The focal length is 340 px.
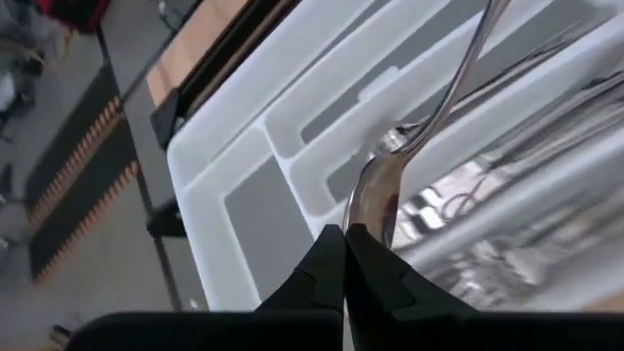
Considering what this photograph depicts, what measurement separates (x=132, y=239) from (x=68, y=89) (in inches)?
68.79

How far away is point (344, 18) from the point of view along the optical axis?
0.335 m

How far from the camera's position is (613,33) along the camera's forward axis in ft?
0.690

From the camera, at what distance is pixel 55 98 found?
3031 millimetres

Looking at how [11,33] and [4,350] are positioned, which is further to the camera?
[11,33]

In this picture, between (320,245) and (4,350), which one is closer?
(320,245)

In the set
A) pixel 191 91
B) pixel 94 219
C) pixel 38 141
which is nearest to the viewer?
pixel 191 91

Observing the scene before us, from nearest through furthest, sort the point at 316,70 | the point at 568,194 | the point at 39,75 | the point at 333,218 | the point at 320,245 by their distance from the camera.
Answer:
the point at 320,245 → the point at 568,194 → the point at 333,218 → the point at 316,70 → the point at 39,75

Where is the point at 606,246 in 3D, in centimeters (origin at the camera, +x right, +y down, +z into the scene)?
(17.0, 4.1, 19.2)

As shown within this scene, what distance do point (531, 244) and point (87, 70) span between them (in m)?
3.343

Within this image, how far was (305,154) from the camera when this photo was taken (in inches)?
11.59

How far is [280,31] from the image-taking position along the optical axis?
330 millimetres

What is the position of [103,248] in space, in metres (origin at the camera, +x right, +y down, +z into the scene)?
(-1.326, 0.467, 2.171)

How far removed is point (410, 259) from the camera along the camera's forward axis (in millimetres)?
230

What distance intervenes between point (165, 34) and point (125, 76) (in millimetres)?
465

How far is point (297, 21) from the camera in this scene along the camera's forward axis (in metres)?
0.324

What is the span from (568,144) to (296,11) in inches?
9.73

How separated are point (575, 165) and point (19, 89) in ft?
14.090

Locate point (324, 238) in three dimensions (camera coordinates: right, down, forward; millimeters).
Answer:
(3, 17, 91)

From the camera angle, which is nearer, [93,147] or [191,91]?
[191,91]

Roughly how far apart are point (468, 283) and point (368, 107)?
14.8 centimetres

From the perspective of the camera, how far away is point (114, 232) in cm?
213.8

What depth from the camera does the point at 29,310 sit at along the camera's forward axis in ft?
8.308
